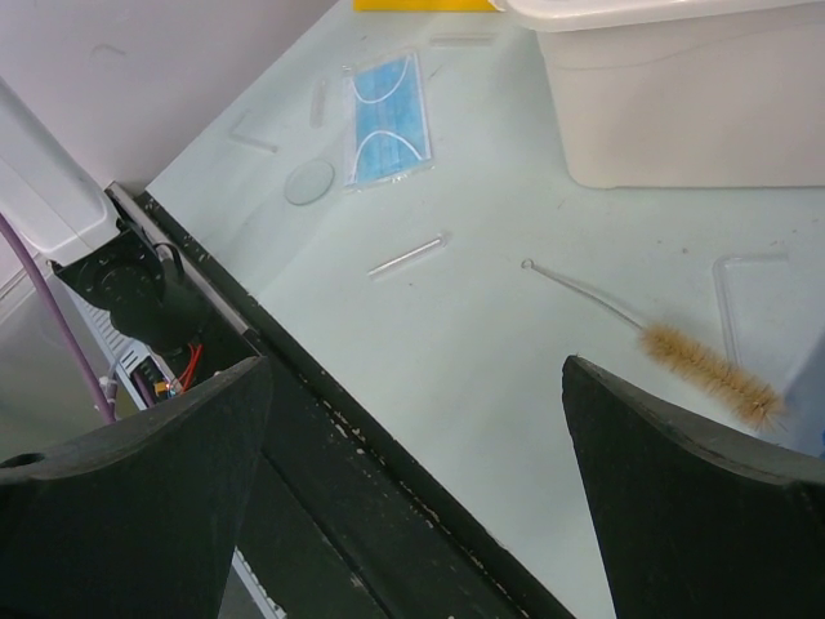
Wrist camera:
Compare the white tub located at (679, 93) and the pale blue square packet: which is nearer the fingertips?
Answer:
The white tub.
